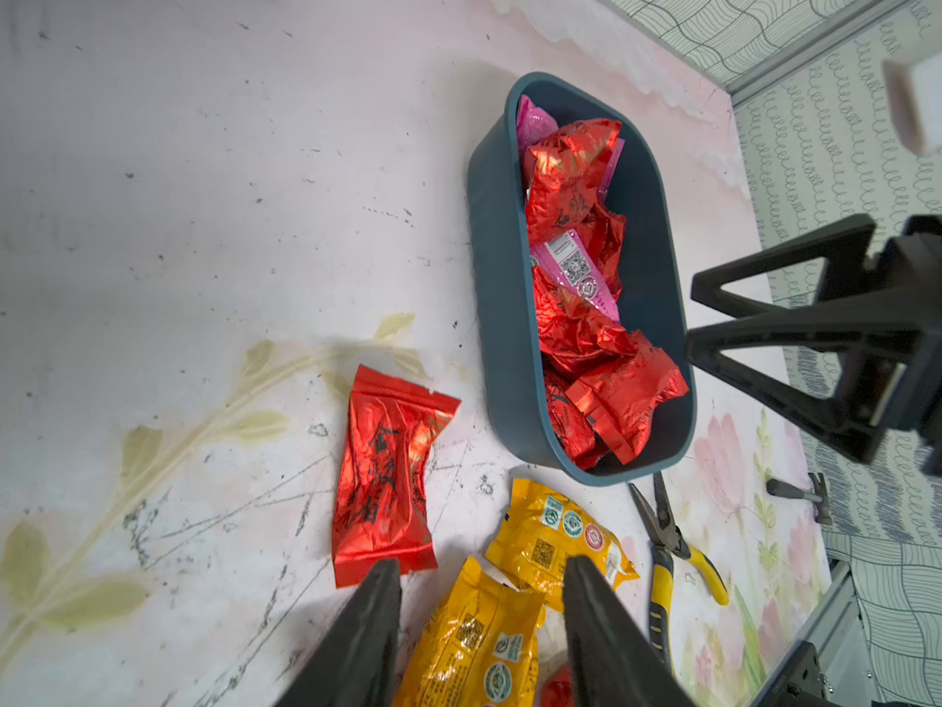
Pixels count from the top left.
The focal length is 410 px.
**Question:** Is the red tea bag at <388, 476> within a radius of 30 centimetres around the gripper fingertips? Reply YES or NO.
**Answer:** YES.

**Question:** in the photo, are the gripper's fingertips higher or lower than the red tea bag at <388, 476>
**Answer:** Lower.

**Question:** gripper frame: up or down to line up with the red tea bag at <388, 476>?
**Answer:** Down.

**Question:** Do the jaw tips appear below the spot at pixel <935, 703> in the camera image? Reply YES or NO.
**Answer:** NO.

